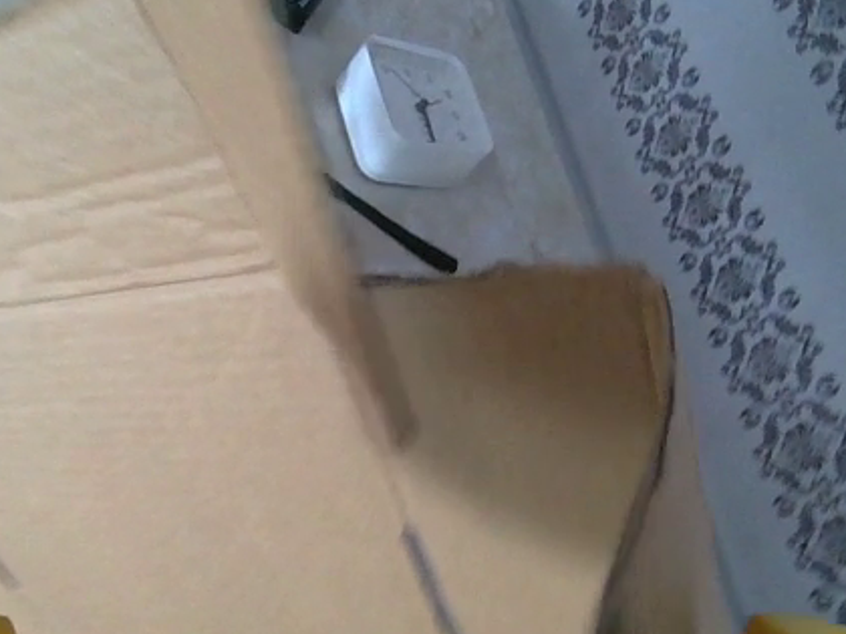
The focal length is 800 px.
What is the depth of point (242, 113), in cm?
10.0
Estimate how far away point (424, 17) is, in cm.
60.9
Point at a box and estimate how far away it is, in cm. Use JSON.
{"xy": [69, 361], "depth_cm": 14.8}
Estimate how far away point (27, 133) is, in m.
0.117
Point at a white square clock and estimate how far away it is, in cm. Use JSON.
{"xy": [413, 119], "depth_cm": 49.9}
